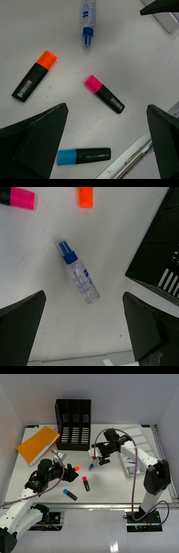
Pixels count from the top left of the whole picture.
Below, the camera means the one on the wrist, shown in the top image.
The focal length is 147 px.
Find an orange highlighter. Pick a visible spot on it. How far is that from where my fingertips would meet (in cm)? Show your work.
Where the fingertips would meet: at (106, 107), depth ≈ 14.9 cm
Orange highlighter: at (34, 75), depth ≈ 26.6 cm
Ahead = object depth - fingertip depth = 26.6 - 14.9 = 11.7 cm
Right of the fingertips ≈ -13.6 cm
Down from the fingertips ≈ -4.4 cm
Total distance = √(ahead² + right² + down²) = √(11.7² + (-13.6)² + (-4.4)²) = 18.5 cm
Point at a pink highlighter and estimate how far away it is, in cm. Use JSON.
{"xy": [104, 93], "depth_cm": 31.4}
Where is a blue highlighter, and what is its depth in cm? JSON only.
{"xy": [84, 155], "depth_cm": 27.6}
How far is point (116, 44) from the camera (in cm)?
36.6
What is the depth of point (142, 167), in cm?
33.4
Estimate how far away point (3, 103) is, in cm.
25.3
